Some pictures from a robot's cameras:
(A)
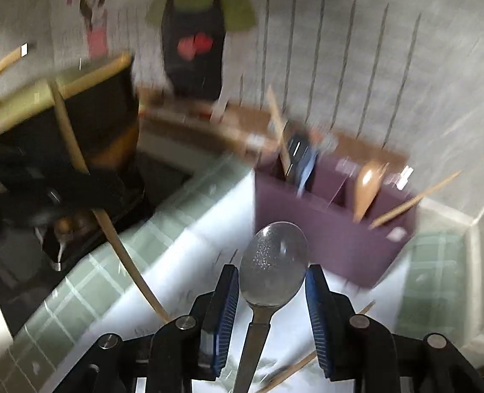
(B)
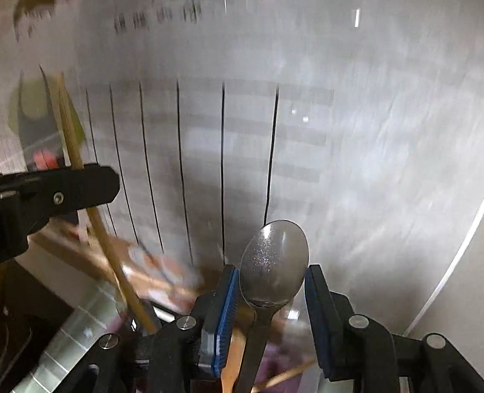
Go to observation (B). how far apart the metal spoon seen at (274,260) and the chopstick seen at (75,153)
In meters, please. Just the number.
0.110
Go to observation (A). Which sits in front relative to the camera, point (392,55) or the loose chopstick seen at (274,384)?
loose chopstick seen at (274,384)
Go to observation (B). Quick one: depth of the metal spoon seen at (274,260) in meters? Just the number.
0.122
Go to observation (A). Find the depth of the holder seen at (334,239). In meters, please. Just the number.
0.267
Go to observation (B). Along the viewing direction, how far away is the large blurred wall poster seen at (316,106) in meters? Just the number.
0.170
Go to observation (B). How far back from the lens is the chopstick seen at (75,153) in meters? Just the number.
0.108
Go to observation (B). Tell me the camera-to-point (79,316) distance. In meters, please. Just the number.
0.313
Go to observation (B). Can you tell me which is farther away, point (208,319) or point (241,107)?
point (241,107)
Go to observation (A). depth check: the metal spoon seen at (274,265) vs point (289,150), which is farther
point (289,150)
